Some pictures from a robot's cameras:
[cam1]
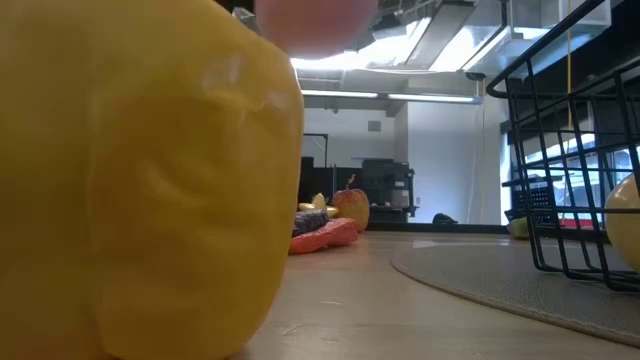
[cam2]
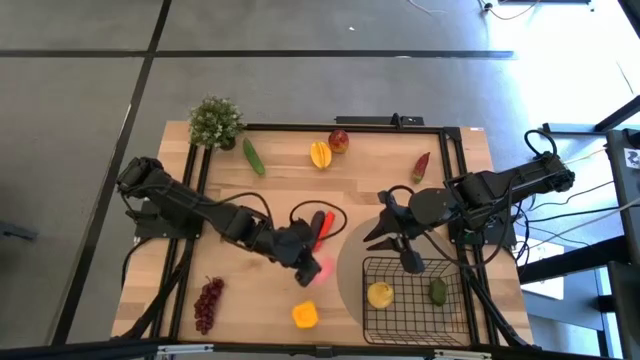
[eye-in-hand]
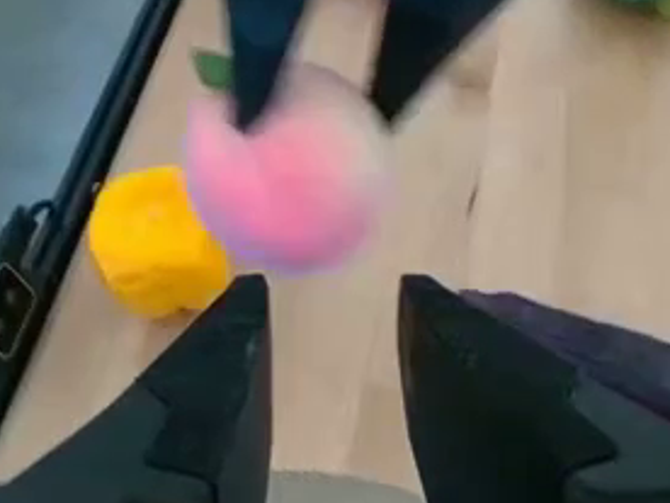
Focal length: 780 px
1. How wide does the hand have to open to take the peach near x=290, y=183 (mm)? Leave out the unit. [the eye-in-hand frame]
71
